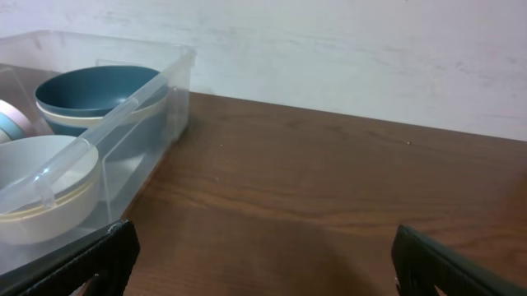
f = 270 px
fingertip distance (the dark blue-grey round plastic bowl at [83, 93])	42 cm
